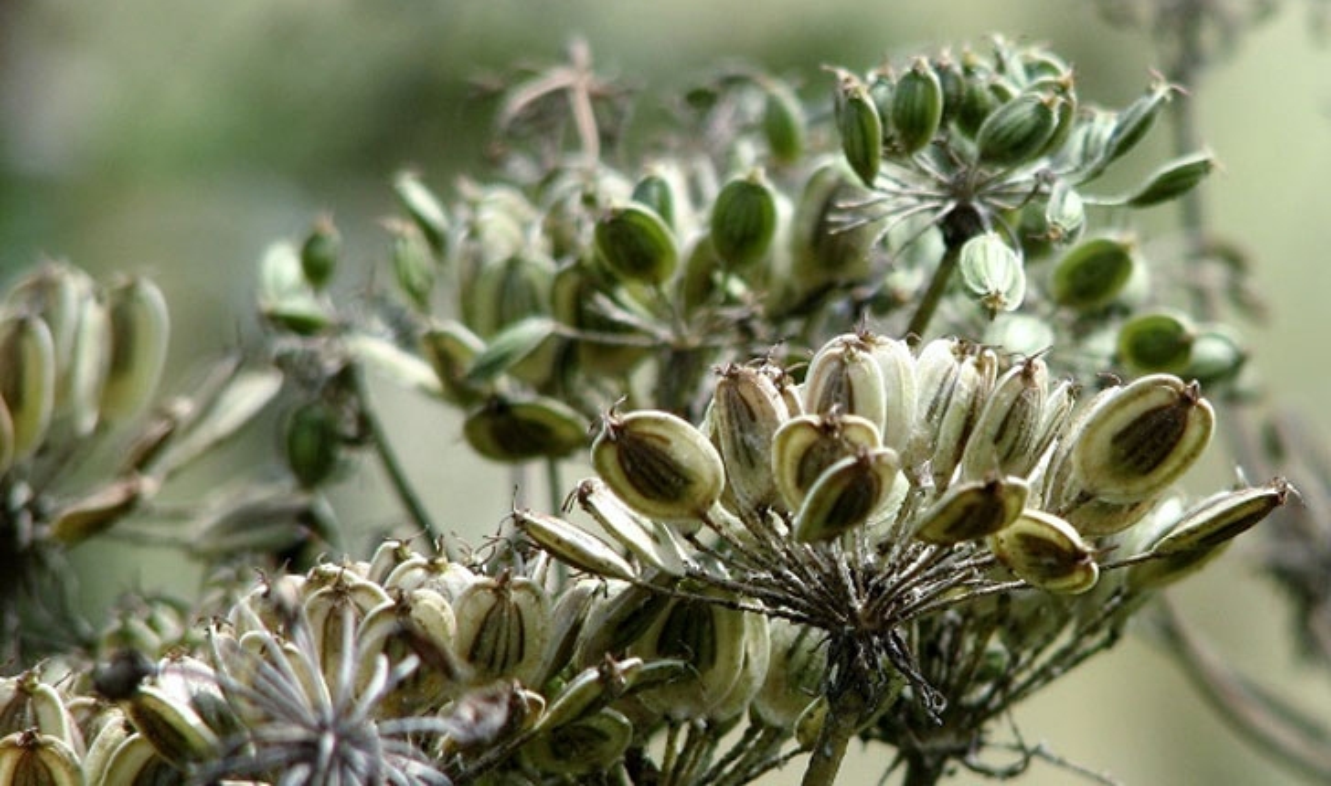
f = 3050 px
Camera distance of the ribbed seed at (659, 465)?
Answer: Around 8.3 inches.
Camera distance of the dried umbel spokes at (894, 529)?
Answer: Around 8.3 inches.
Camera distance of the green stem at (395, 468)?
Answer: Around 11.0 inches.
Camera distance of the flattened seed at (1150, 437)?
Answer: Around 8.3 inches.
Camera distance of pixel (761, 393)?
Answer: Around 8.3 inches.
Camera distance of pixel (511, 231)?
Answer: Around 11.0 inches.
